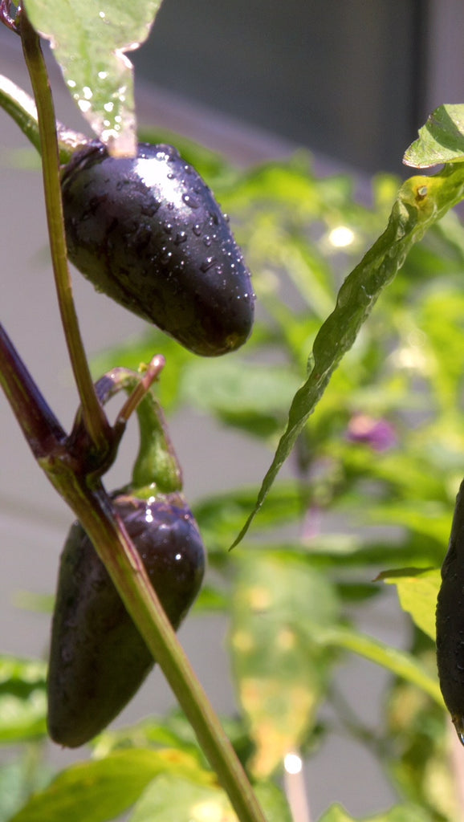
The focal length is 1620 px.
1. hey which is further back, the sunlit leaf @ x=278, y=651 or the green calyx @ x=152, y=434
The sunlit leaf.
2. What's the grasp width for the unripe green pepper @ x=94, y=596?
About 1.8 centimetres.
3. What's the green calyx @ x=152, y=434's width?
About 0.7 centimetres.
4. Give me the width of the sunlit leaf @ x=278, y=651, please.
About 2.3 centimetres.
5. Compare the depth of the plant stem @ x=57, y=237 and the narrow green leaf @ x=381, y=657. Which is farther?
The narrow green leaf.
